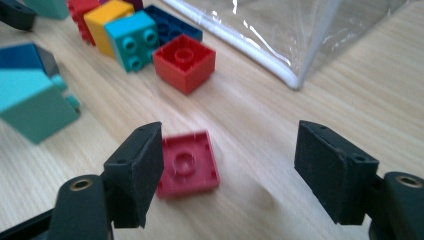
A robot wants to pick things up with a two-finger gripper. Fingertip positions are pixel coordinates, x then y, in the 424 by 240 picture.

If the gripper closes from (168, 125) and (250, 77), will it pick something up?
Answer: No

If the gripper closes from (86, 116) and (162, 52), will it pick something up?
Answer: No

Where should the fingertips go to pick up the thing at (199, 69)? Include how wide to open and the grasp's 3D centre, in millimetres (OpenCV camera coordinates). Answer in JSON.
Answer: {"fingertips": [[142, 93], [222, 53]], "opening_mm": 72, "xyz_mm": [-19, -36, 163]}

